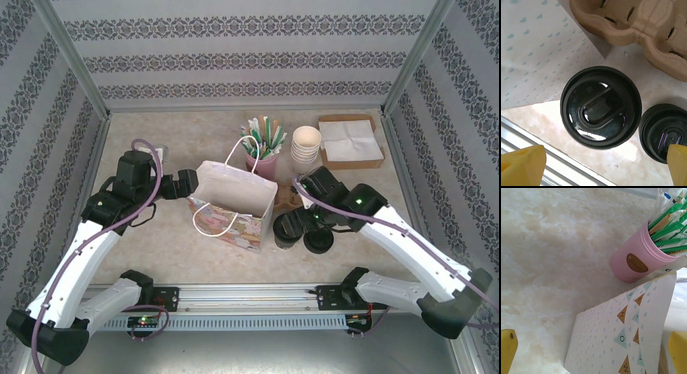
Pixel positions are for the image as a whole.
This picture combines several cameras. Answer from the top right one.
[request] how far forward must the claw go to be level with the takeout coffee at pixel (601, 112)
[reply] Estimated 0.061 metres.
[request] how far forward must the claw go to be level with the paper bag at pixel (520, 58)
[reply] Estimated 0.036 metres.
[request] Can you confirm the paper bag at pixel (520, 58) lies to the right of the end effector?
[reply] no
